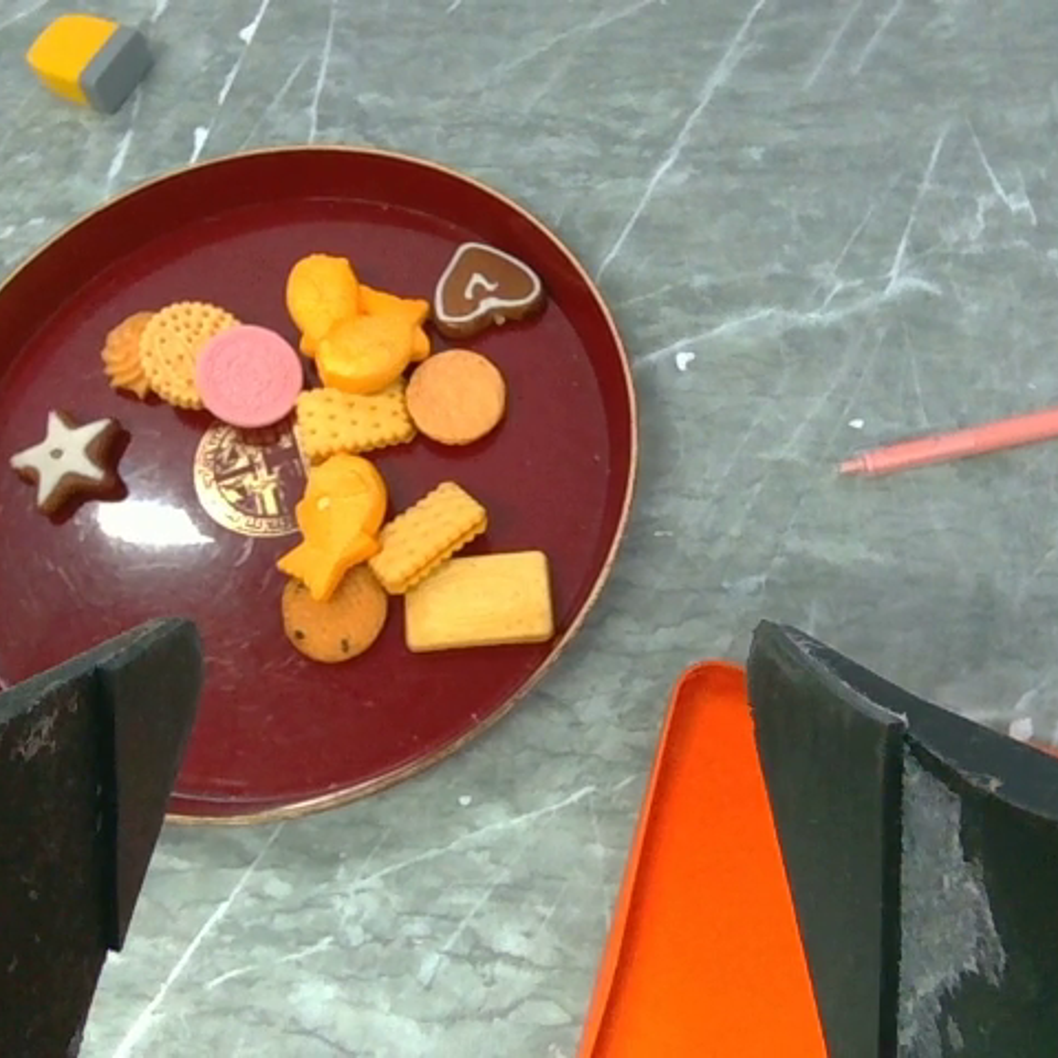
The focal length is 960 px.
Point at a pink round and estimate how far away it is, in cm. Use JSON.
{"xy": [247, 369], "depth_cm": 40.5}
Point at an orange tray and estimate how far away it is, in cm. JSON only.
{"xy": [702, 981], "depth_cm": 31.8}
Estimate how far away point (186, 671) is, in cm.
14.5
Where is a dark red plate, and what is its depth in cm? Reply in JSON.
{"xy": [27, 585], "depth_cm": 39.3}
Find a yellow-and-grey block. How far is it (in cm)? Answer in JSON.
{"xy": [91, 56], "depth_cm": 48.2}
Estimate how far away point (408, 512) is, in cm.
37.9
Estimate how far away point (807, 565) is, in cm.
37.3
